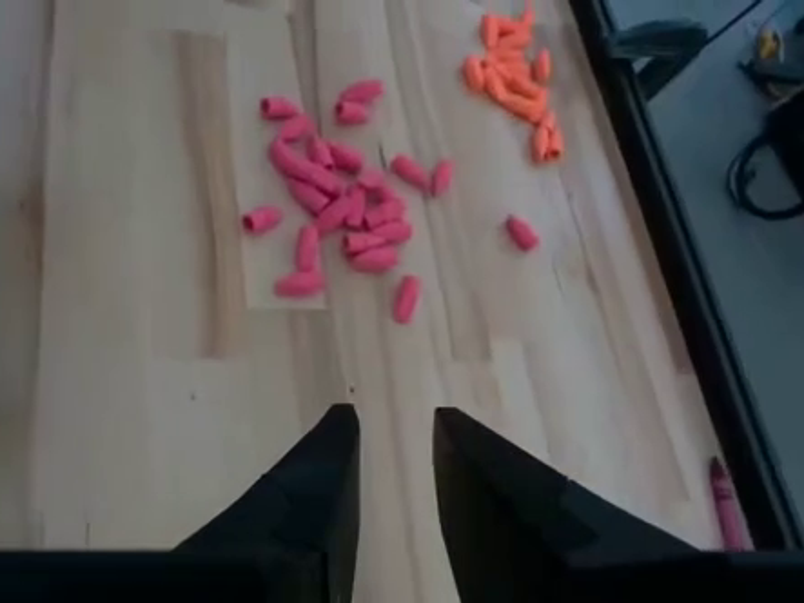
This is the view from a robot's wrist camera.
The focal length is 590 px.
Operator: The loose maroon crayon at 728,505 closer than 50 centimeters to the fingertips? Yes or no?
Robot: Yes
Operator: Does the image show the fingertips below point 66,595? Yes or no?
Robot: No
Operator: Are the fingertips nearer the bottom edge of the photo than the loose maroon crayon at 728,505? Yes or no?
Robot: No
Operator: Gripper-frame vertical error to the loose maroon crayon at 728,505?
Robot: 16.6 centimeters down
